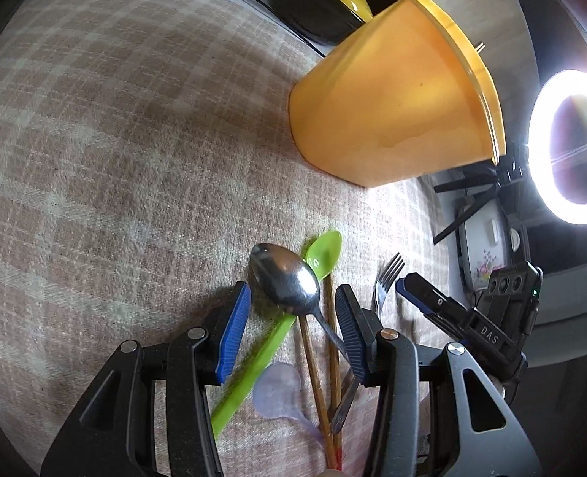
### Depth check: which is nearer the camera, the point at (333,218) or the point at (178,232)?
That would be the point at (178,232).

### What's the z-distance of the point at (175,303) from the camera? (in meters)
I'd estimate 0.101m.

### I want to know how far the point at (202,38) is from the camera. (in meters)
About 0.127m from the camera.

### For my depth test, please say which of the point at (246,243) and the point at (168,312) is the farther object.
The point at (246,243) sits farther back.

### depth from camera for the point at (140,122)
(in meters)
About 0.097m from the camera.

### Next, the distance between the point at (140,122) and the point at (175,303). (in meters)
They're about 0.099m apart.

